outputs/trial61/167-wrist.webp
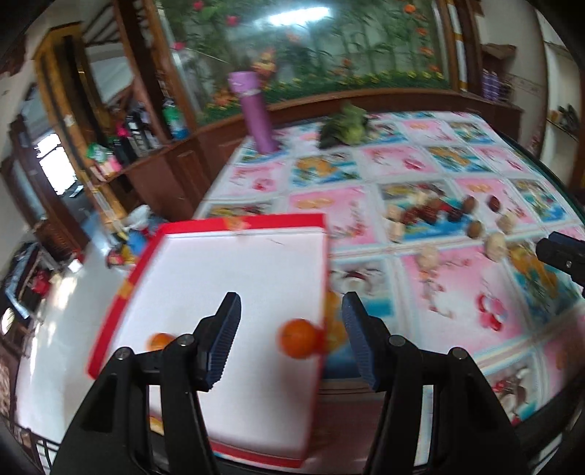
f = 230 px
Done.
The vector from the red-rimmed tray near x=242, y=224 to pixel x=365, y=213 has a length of 16.2 centimeters.
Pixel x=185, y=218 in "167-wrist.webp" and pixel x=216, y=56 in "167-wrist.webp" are 116.2 centimeters apart.
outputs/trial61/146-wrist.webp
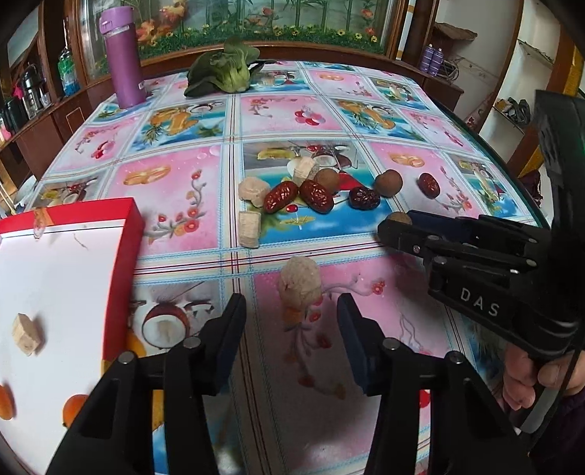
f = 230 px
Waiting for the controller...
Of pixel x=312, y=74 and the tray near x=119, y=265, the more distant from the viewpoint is pixel x=312, y=74.
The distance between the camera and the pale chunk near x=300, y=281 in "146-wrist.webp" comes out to 12.3 centimeters.
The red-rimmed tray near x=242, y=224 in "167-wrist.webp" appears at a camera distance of 28.5 centimeters.
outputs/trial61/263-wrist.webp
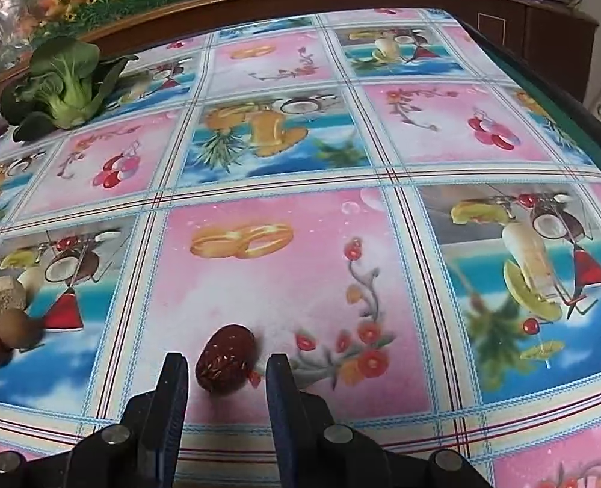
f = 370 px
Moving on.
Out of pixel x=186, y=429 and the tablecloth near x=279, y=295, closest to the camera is pixel x=186, y=429.
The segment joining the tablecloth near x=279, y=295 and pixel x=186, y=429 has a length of 7.1 centimeters.
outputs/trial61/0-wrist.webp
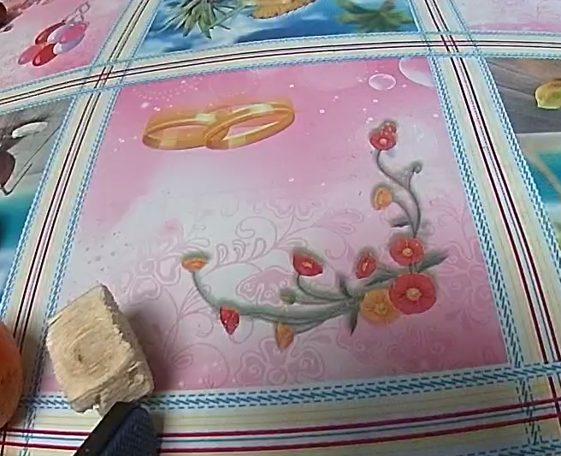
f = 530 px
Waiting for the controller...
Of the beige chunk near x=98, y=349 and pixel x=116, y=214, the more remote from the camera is pixel x=116, y=214.
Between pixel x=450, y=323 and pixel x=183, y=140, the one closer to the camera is pixel x=450, y=323.
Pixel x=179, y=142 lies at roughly 17.7 centimeters from the camera.
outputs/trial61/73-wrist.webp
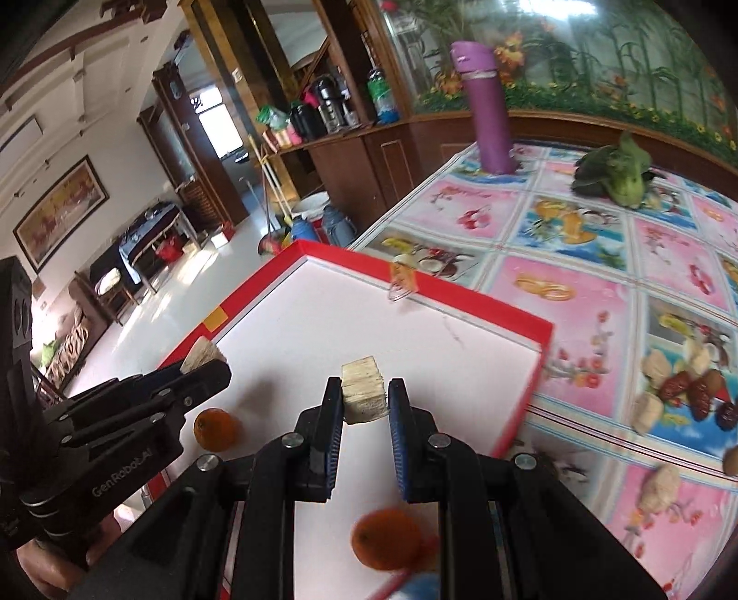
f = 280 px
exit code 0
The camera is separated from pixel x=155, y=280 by 302.2 centimeters.
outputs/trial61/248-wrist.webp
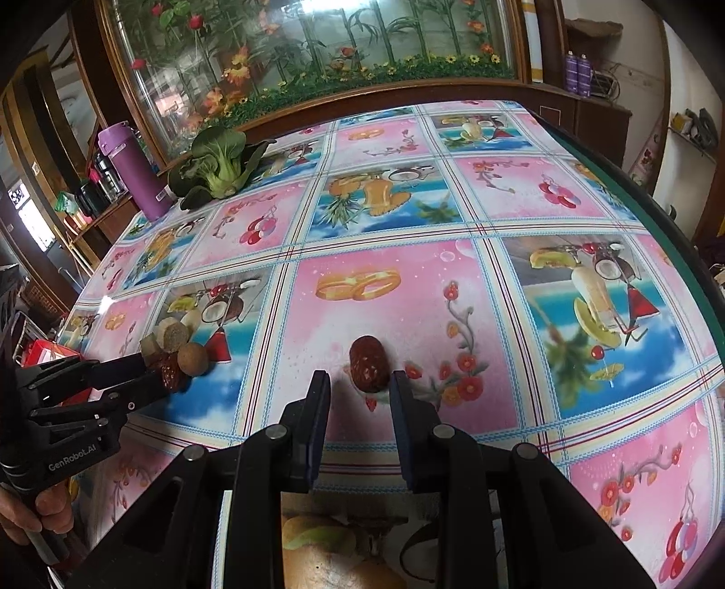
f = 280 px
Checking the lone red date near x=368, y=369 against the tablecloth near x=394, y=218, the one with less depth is the lone red date.
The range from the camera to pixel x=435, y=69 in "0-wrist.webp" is 18.5 centimeters.
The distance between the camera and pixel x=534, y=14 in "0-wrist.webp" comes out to 20.9 centimeters.
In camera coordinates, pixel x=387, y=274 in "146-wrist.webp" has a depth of 14.9 centimeters.
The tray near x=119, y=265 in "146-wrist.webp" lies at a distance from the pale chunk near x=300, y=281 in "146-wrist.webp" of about 10.9 centimeters.
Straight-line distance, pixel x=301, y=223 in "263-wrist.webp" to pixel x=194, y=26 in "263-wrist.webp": 107.8 centimeters.
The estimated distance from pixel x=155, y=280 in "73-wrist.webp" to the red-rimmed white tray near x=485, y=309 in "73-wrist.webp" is 408.2 centimeters.
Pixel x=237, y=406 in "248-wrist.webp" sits 13.7 centimeters from the camera.
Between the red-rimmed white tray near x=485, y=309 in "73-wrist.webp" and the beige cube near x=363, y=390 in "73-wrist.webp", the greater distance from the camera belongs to the red-rimmed white tray.
